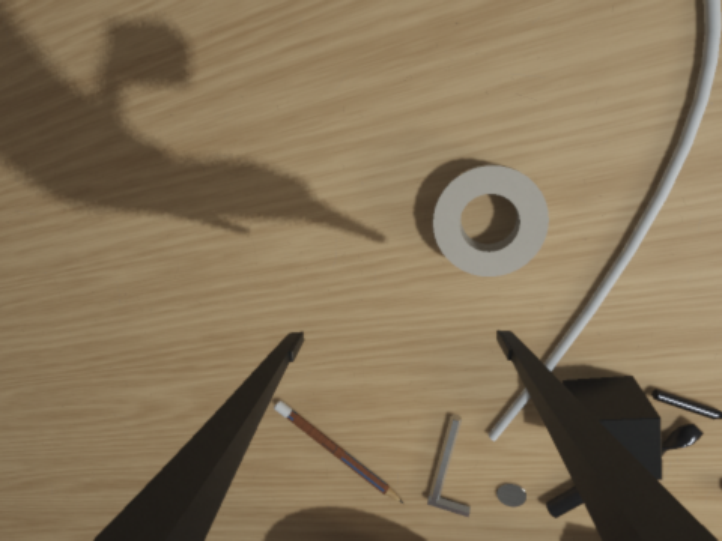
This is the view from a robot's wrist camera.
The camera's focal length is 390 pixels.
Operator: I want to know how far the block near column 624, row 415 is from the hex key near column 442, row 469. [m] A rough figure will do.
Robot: about 0.13 metres
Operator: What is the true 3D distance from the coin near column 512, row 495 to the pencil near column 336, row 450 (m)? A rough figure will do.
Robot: about 0.13 metres
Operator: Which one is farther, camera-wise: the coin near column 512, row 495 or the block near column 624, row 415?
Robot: the coin
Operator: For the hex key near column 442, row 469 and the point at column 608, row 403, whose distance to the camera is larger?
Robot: the hex key near column 442, row 469
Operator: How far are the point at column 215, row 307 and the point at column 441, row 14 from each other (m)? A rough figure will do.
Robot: about 0.24 metres
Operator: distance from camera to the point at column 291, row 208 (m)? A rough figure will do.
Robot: about 0.26 metres
